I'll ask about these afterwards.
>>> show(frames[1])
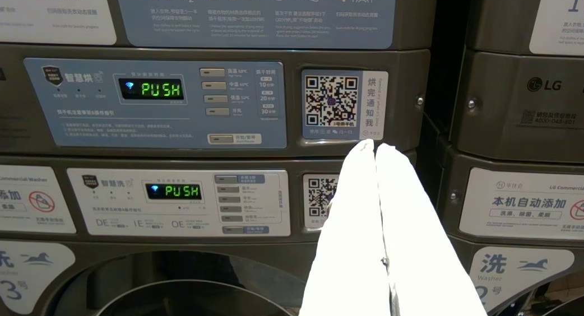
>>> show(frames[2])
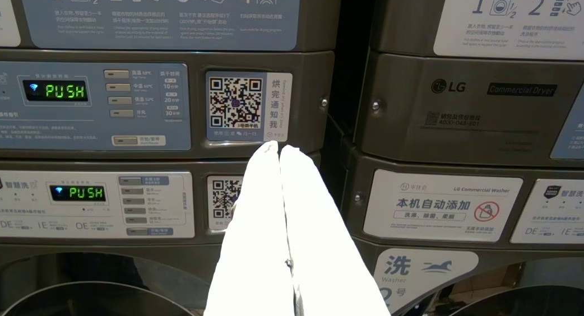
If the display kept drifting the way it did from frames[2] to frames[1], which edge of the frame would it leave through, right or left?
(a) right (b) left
(a) right

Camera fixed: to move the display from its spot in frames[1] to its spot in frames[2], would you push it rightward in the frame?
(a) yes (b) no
(b) no

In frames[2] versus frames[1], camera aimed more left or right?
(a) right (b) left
(a) right

